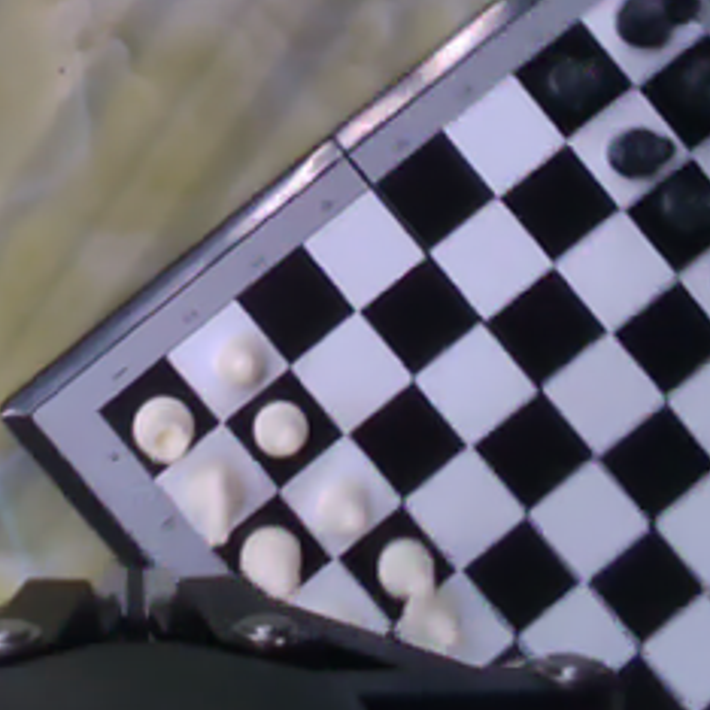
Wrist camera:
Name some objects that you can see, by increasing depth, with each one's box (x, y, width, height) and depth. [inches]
white chess piece: [130, 394, 64, 70], 13.5 in
white chess piece: [240, 525, 60, 76], 13.5 in
white chess piece: [255, 401, 54, 57], 13.5 in
white chess piece: [179, 461, 61, 85], 13.6 in
white chess piece: [215, 337, 52, 51], 13.6 in
white chess piece: [376, 537, 61, 64], 13.6 in
black chess piece: [610, 127, 67, 52], 13.6 in
white chess piece: [313, 479, 57, 58], 13.6 in
white chess piece: [397, 595, 64, 60], 13.7 in

